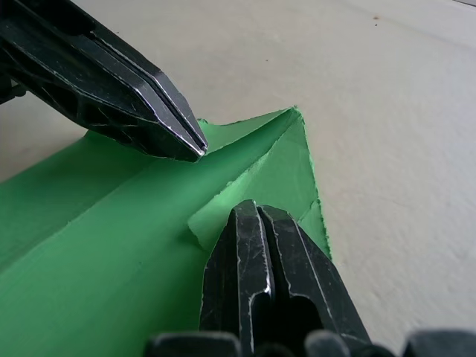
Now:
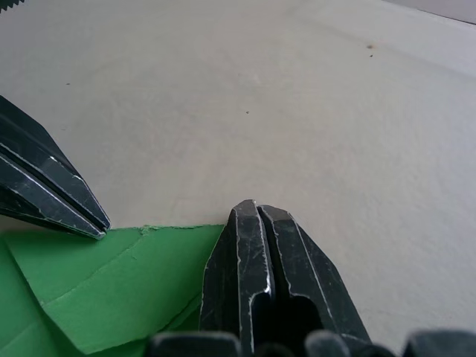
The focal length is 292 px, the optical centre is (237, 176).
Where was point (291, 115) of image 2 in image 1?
[303, 64]
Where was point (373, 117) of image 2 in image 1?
[372, 69]
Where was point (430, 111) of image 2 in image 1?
[421, 66]
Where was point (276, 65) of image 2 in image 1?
[293, 28]
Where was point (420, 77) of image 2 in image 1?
[416, 42]
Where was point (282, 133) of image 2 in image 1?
[295, 76]
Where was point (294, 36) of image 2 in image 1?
[310, 8]
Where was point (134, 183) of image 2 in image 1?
hidden
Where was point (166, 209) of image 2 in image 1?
hidden
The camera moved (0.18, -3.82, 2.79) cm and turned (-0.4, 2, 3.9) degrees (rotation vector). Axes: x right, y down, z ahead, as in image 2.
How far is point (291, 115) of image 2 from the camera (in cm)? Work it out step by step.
Same point in image 1: (303, 64)
Lens distortion: small
Corrected for the turn = (303, 64) rotated by (0.4, -2, -3.9) degrees = (285, 59)
Parallax in y = 59 - 115 = -56 px
Pixels from centre = 59 - 176 = -117 px
Depth = (focal length * move down - pixels from centre * move ahead) / parallax = (292 * (-3.82) - (-117) * 2.79) / (-56) = (-1115.44 - (-326.43)) / (-56) = -789.01 / (-56) = 14.1 cm
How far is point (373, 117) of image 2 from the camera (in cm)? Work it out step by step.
Same point in image 1: (372, 69)
Lens distortion: small
Corrected for the turn = (372, 69) rotated by (0.4, -2, -3.9) degrees = (353, 60)
Parallax in y = 60 - 117 = -57 px
Pixels from centre = 60 - 176 = -116 px
Depth = (focal length * move down - pixels from centre * move ahead) / parallax = (292 * (-3.82) - (-116) * 2.79) / (-57) = (-1115.44 - (-323.64)) / (-57) = -791.8 / (-57) = 13.9 cm
